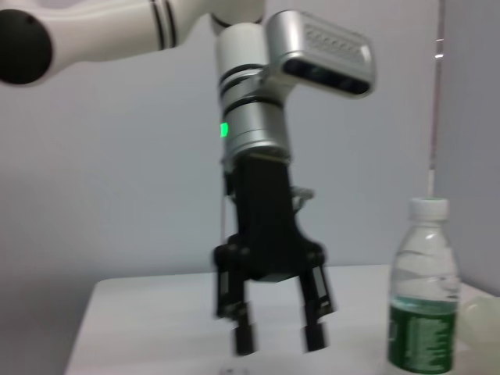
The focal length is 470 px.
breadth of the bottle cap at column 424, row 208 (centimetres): 2.0
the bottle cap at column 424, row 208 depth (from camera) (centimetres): 41.4
